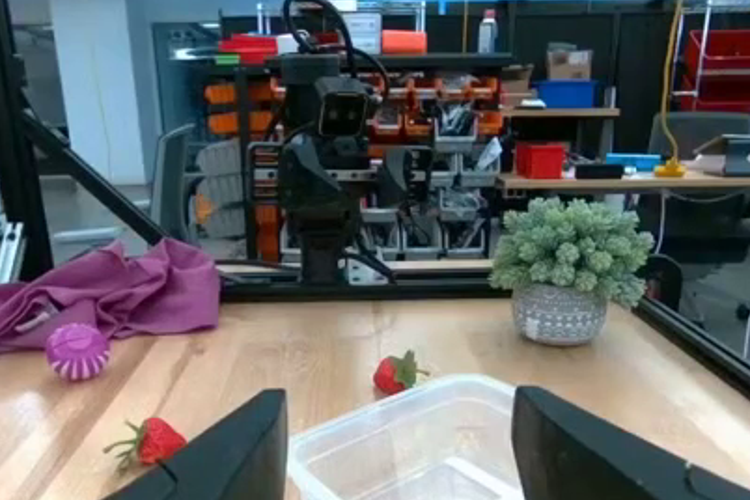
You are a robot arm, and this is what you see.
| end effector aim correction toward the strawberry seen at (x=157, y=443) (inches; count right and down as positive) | -6, 7 |
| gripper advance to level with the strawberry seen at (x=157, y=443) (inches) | 11 |
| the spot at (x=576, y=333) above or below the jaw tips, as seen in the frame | above |
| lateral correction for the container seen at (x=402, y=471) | right |
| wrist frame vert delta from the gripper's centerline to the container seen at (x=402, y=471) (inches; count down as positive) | 8 |
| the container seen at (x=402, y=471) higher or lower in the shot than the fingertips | lower |
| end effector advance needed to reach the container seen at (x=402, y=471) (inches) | 10 |
